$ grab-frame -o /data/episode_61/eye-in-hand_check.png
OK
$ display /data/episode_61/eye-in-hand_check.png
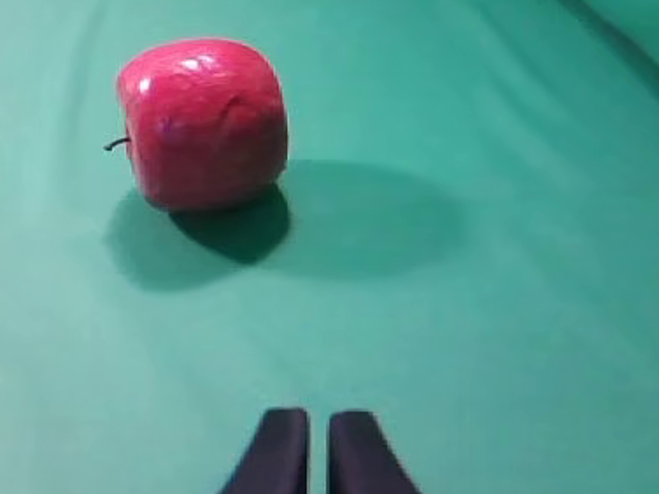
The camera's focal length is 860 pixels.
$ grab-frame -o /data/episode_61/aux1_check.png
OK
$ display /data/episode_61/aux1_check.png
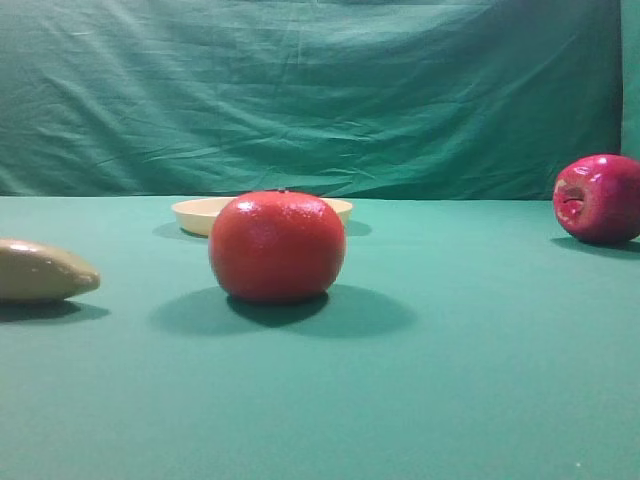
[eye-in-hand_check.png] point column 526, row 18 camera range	54.6 cm.
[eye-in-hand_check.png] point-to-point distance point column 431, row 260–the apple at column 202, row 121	11.2 cm.
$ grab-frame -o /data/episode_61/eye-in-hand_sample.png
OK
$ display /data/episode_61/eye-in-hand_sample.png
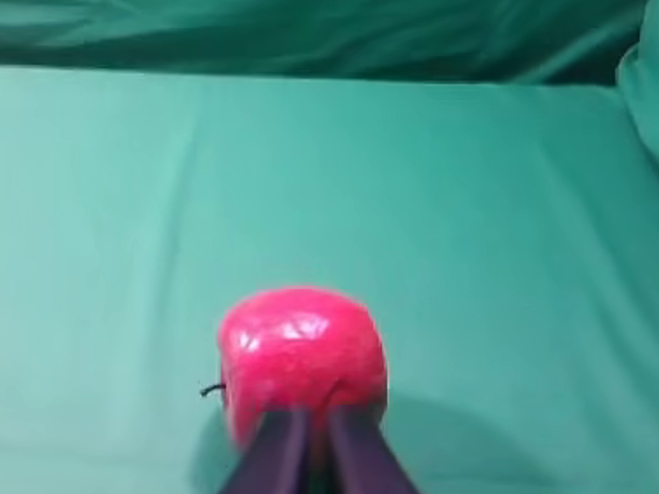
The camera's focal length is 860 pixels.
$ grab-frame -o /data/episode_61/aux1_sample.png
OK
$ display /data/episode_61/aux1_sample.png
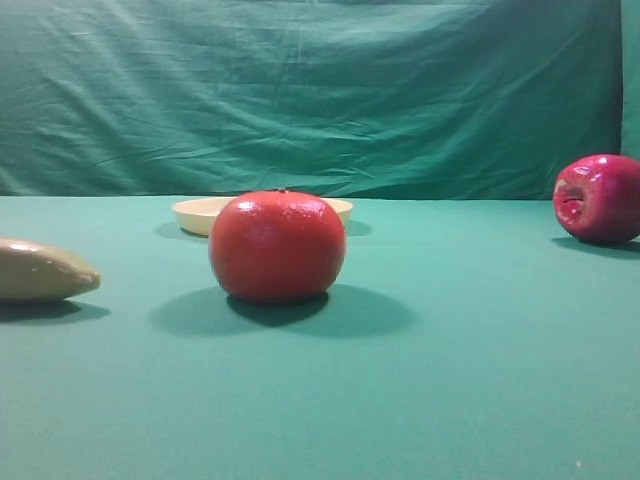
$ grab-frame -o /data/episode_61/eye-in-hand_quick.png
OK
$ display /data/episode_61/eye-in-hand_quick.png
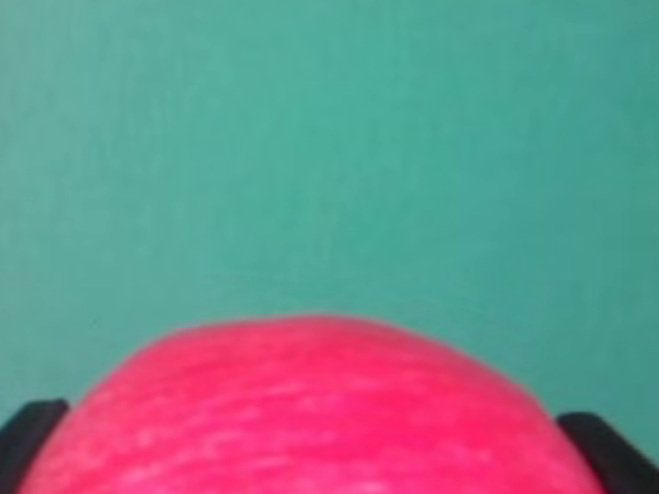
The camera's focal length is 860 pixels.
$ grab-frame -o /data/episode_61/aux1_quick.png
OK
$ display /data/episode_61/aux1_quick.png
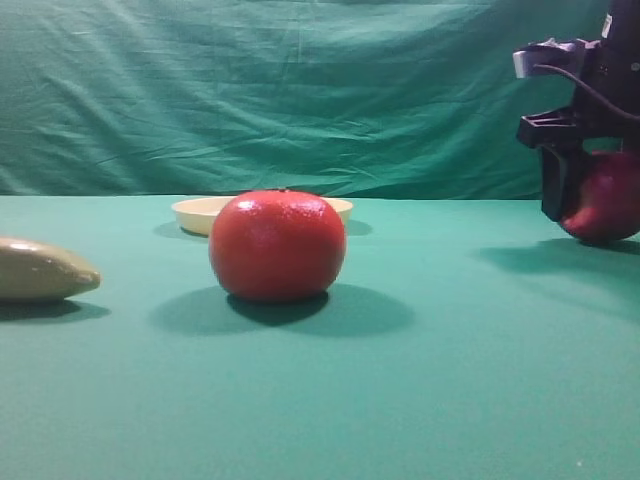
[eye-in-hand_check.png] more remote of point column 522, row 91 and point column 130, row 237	Point column 522, row 91.
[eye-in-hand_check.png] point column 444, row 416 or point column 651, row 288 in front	Point column 444, row 416.
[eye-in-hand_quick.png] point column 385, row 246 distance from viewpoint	15.6 cm.
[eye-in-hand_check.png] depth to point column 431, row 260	36.6 cm.
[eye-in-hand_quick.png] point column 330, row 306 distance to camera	15.4 cm.
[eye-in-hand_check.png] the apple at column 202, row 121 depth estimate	34.6 cm.
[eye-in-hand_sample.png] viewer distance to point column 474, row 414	41.5 cm.
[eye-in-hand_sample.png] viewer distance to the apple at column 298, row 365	34.3 cm.
